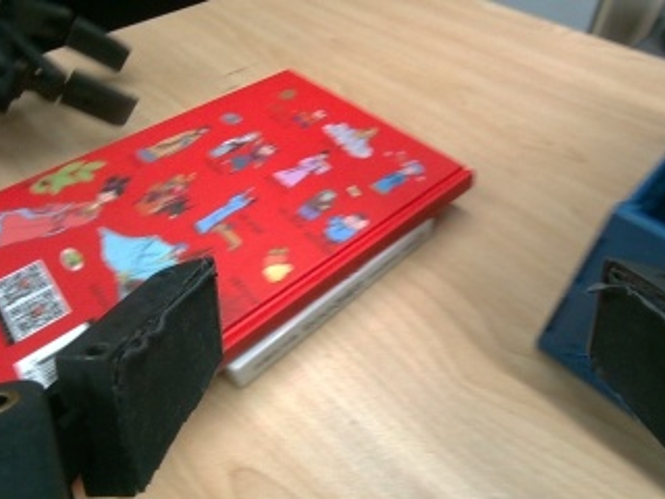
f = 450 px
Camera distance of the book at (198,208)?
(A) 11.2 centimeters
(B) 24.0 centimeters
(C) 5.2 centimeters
(B)
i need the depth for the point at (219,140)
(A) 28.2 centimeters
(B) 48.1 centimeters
(A)
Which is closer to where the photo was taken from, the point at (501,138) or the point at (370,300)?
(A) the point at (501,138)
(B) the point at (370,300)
(B)
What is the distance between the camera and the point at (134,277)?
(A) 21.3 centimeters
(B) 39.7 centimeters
(A)
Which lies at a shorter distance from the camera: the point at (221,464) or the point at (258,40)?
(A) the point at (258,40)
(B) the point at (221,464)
(B)
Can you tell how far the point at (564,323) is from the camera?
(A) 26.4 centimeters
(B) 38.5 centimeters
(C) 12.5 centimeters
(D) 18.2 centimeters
(D)
